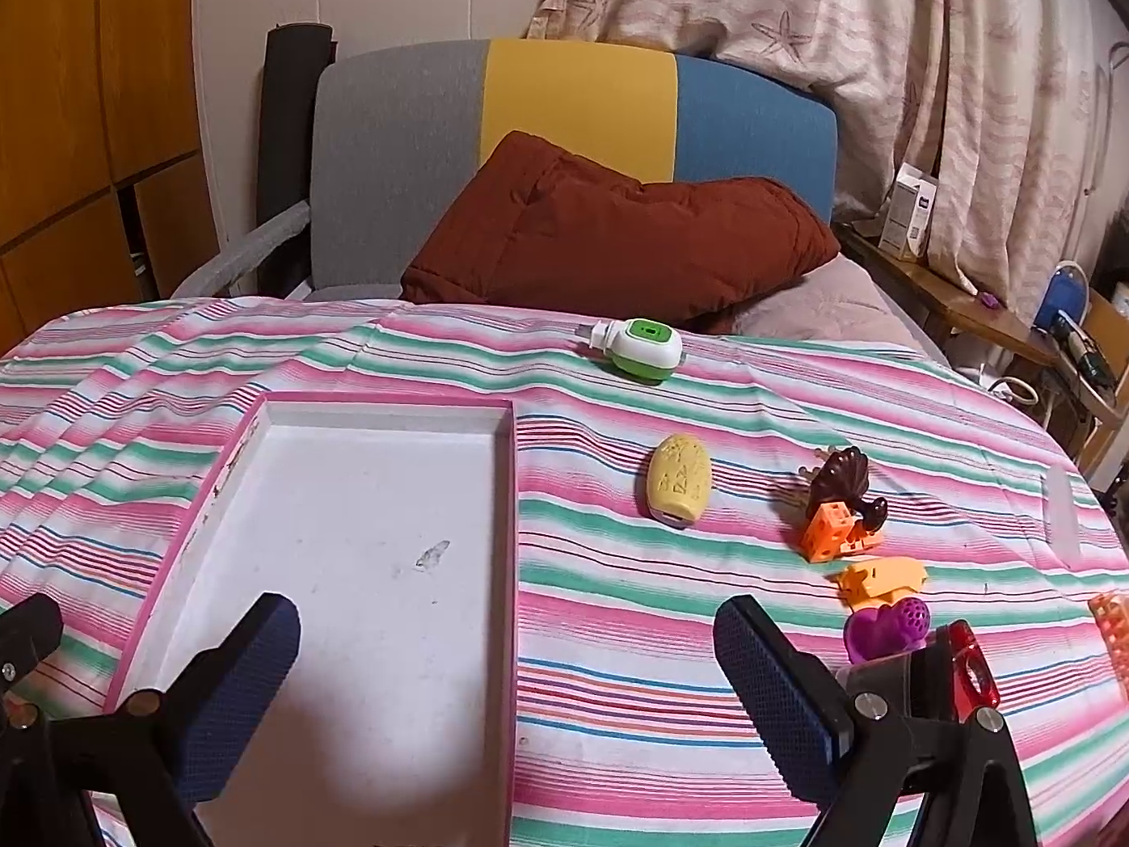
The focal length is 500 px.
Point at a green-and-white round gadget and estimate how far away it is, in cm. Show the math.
Location: (646, 350)
Endpoints: (590, 335), (683, 358)
Size in pixels = sqrt((683 - 590)^2 + (358 - 335)^2) = 96 px
True size ≈ 8.1 cm
Depth = focal length * true size / size in pixels = 500 * 8.1 / 96 = 42.2 cm
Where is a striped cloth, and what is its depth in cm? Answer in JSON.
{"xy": [655, 817], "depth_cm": 16.5}
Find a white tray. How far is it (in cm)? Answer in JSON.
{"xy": [368, 791], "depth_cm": 17.2}
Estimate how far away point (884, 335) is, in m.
0.516
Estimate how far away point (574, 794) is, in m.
0.175
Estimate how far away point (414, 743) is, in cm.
19.1
